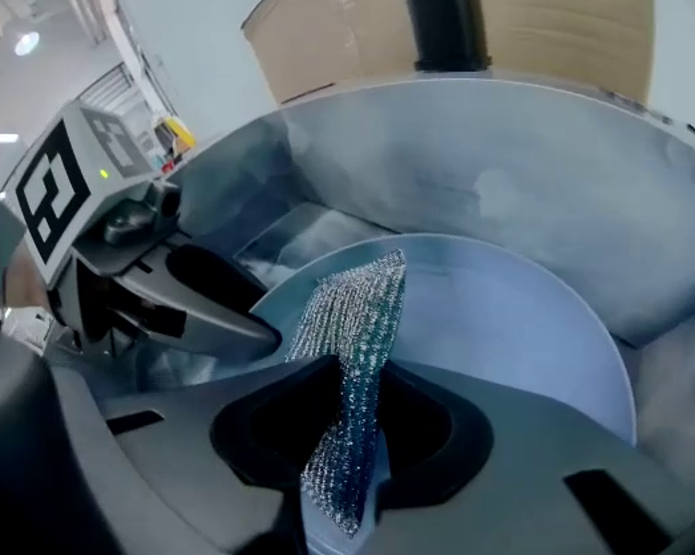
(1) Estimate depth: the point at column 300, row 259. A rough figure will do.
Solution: 21 cm
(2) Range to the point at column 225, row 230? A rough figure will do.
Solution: 23 cm
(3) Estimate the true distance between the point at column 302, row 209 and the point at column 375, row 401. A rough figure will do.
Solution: 26 cm
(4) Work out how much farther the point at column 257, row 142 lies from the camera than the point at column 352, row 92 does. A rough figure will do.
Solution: 10 cm
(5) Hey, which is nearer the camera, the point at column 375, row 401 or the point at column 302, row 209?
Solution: the point at column 375, row 401
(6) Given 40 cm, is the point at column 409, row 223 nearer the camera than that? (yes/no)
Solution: yes
